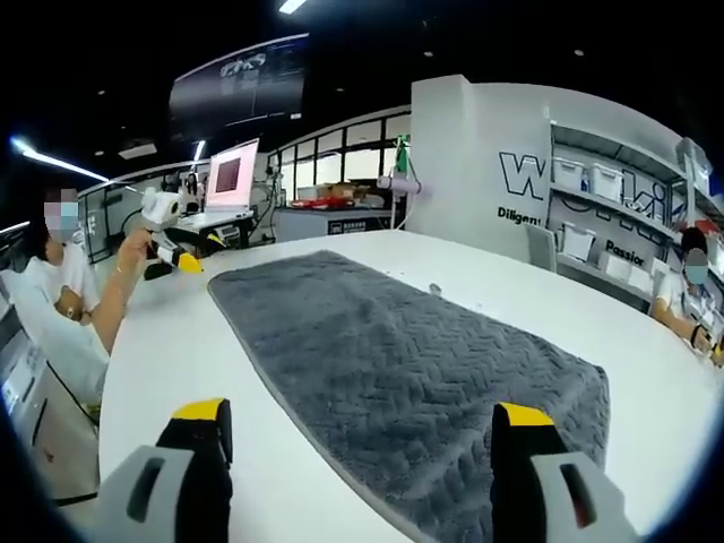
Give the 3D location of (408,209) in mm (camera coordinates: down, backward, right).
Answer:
(-1012, -2749, 565)

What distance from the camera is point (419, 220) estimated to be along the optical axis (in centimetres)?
279.3

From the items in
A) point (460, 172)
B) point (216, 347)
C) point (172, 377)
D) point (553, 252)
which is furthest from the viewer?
point (460, 172)

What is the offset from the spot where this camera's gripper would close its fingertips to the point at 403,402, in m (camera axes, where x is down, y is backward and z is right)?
(0.046, -0.075, 0.026)

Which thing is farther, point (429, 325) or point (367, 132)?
point (367, 132)

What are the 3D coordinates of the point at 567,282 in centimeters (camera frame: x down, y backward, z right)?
(-3.7, -60.2, 70.9)

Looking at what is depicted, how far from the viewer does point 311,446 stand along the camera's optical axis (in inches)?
6.44

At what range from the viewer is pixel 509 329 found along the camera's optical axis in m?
0.320

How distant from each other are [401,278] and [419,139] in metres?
2.733

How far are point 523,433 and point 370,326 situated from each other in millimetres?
262

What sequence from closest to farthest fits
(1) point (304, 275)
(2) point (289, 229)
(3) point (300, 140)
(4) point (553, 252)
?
(1) point (304, 275)
(4) point (553, 252)
(2) point (289, 229)
(3) point (300, 140)

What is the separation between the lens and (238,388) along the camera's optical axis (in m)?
0.212

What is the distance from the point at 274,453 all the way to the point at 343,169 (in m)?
4.735

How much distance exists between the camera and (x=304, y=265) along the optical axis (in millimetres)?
552

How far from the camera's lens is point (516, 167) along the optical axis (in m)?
1.861

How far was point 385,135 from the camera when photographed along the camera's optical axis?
3.294 metres

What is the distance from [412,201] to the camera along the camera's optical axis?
2.730 metres

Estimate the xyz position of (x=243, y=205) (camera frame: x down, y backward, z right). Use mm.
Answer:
(-272, -641, -369)

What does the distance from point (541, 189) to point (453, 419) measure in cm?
259.6

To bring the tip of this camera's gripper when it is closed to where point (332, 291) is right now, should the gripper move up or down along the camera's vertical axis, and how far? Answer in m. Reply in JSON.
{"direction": "up", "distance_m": 0.058}

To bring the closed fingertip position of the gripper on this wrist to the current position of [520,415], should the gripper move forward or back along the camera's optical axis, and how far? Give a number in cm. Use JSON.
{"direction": "back", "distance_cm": 5.1}

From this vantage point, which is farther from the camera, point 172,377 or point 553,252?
point 553,252

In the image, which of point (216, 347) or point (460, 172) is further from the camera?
point (460, 172)

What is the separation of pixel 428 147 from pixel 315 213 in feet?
5.197

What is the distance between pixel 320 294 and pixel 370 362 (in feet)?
0.625

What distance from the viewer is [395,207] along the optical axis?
8.270 feet

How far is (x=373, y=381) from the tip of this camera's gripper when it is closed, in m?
0.106
